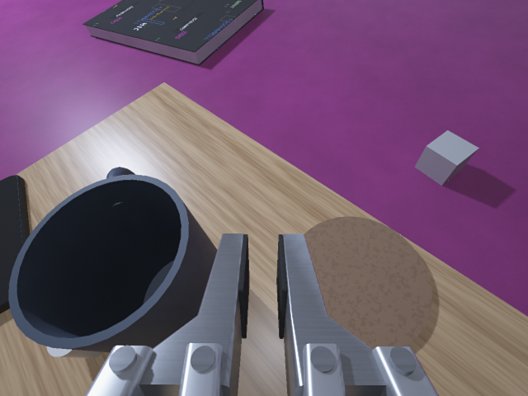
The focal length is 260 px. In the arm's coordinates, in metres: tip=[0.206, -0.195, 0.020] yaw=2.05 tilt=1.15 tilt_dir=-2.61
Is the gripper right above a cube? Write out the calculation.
Cube: at (445, 157)
Where the gripper would land if it went straight down: (281, 312)
Error right in the image ≈ 0.128 m
Error up in the image ≈ 0.104 m
Image right, in the arm's axes = (cos(yaw), sin(yaw)) = (cos(2.05), sin(2.05)) = (-0.461, 0.887)
Image up, in the arm's axes = (-sin(yaw), cos(yaw)) = (-0.887, -0.461)
Move = error right × image right + error up × image up = 0.128 × (-0.461, 0.887) + 0.104 × (-0.887, -0.461) = (-0.151, 0.066) m
Goal = tip + move = (0.206, -0.195) + (-0.151, 0.066) = (0.055, -0.129) m
Distance to move = √((-0.151)² + 0.066²) = 0.165 m
Lined up (within 0.02 m)? 0.165 ≥ 0.02, so no
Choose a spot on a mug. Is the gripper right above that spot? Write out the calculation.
Mug: at (111, 267)
Where the gripper would land if it went straight down: (281, 312)
Error right in the image ≈ -0.096 m
Error up in the image ≈ 0.018 m
Image right, in the arm's axes = (cos(yaw), sin(yaw)) = (cos(2.05), sin(2.05)) = (-0.461, 0.887)
Image up, in the arm's axes = (-sin(yaw), cos(yaw)) = (-0.887, -0.461)
Move = error right × image right + error up × image up = -0.096 × (-0.461, 0.887) + 0.018 × (-0.887, -0.461) = (0.028, -0.093) m
Goal = tip + move = (0.206, -0.195) + (0.028, -0.093) = (0.234, -0.288) m
Distance to move = √(0.028² + (-0.093)²) = 0.097 m
Lined up (within 0.02 m)? 0.097 ≥ 0.02, so no
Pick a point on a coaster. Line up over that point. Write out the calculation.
Coaster: at (370, 280)
Where the gripper would land if it went straight down: (281, 312)
Error right in the image ≈ 0.060 m
Error up in the image ≈ 0.018 m
Image right, in the arm's axes = (cos(yaw), sin(yaw)) = (cos(2.05), sin(2.05)) = (-0.461, 0.887)
Image up, in the arm's axes = (-sin(yaw), cos(yaw)) = (-0.887, -0.461)
Move = error right × image right + error up × image up = 0.060 × (-0.461, 0.887) + 0.018 × (-0.887, -0.461) = (-0.044, 0.045) m
Goal = tip + move = (0.206, -0.195) + (-0.044, 0.045) = (0.162, -0.150) m
Distance to move = √((-0.044)² + 0.045²) = 0.063 m
Already lined up (within 0.02 m)? 0.063 ≥ 0.02, so no
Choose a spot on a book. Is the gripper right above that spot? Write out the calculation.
Book: at (174, 25)
Where the gripper would land if it went straight down: (281, 312)
Error right in the image ≈ -0.143 m
Error up in the image ≈ 0.389 m
Image right, in the arm's axes = (cos(yaw), sin(yaw)) = (cos(2.05), sin(2.05)) = (-0.461, 0.887)
Image up, in the arm's axes = (-sin(yaw), cos(yaw)) = (-0.887, -0.461)
Move = error right × image right + error up × image up = -0.143 × (-0.461, 0.887) + 0.389 × (-0.887, -0.461) = (-0.279, -0.306) m
Goal = tip + move = (0.206, -0.195) + (-0.279, -0.306) = (-0.073, -0.501) m
Distance to move = √((-0.279)² + (-0.306)²) = 0.414 m
Lined up (within 0.02 m)? 0.414 ≥ 0.02, so no
